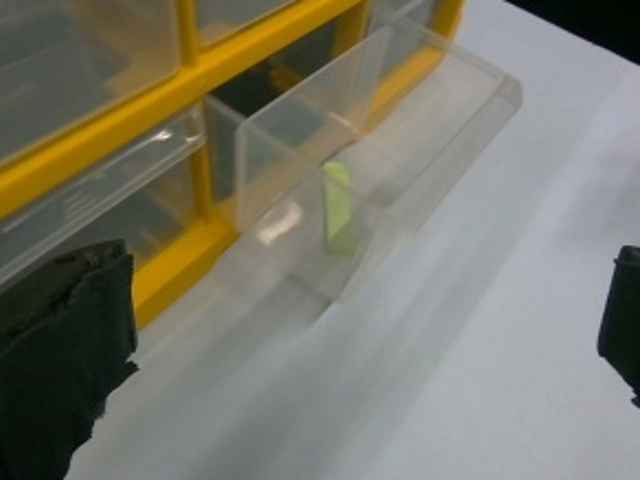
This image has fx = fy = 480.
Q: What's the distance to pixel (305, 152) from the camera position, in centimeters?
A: 26.9
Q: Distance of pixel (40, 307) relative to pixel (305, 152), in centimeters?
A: 21.5
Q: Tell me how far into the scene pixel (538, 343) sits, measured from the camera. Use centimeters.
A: 26.6
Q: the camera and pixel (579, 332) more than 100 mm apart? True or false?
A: true
